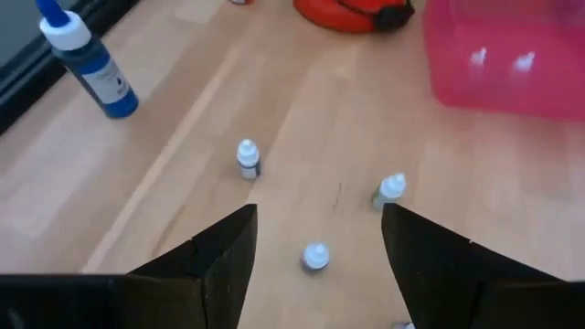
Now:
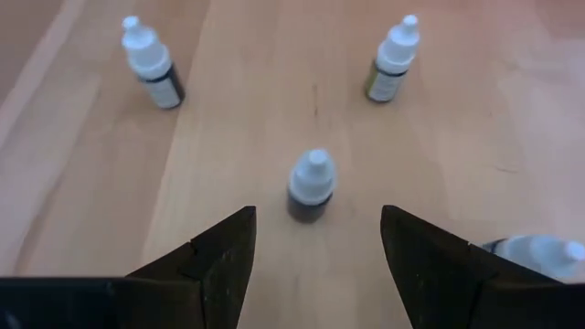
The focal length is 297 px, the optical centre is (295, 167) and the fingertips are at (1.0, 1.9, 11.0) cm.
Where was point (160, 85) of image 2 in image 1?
[249, 170]
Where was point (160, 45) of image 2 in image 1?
[256, 152]
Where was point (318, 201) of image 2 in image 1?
[318, 267]
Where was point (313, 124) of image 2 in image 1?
[329, 214]
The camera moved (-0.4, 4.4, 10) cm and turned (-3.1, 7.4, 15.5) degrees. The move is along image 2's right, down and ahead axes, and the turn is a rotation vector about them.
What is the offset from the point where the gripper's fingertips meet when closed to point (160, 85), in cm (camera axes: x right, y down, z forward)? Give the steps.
Match in image 1: (249, 170)
Lens distortion: small
Without the rotation = (249, 170) rotated by (3.1, -7.4, -15.5) degrees = (210, 172)
Parallax in y = 172 - 85 = 87 px
Pixels from centre = 172 - 167 = 5 px
Depth = (focal length * move down - pixels from centre * move ahead) / parallax = (297 * 4.4 - 5 * 10) / 87 = (1306.8 - 50) / 87 = 1256.8 / 87 = 14.4 cm
Right of the camera = (x - centre x) * depth / focal length = (160 - 295) * 14.4 / 297 = -6.5 cm
Down from the camera = (y - centre y) * depth / focal length = (85 - 167) * 14.4 / 297 = -4.0 cm
Offset = (right, down, depth) - fingertips = (-6.5, -4.0, 14.4) - (1.0, 1.9, 11.0) = (-7.5, -5.9, 3.4) cm
Between the fingers? no
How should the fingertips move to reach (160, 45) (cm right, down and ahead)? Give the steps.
Match in image 1: (256, 152)
Lens distortion: small
Without the rotation = (256, 152) rotated by (3.1, -7.4, -15.5) degrees = (211, 152)
Parallax in y = 152 - 45 = 107 px
Pixels from centre = 152 - 167 = -15 px
Depth = (focal length * move down - pixels from centre * move ahead) / parallax = (297 * 4.4 - (-15) * 10) / 107 = (1306.8 - (-150)) / 107 = 1456.8 / 107 = 13.6 cm
Right of the camera = (x - centre x) * depth / focal length = (160 - 295) * 13.6 / 297 = -6.2 cm
Down from the camera = (y - centre y) * depth / focal length = (45 - 167) * 13.6 / 297 = -5.6 cm
Offset = (right, down, depth) - fingertips = (-6.2, -5.6, 13.6) - (1.0, 1.9, 11.0) = (-7.2, -7.5, 2.6) cm
Between the fingers? no
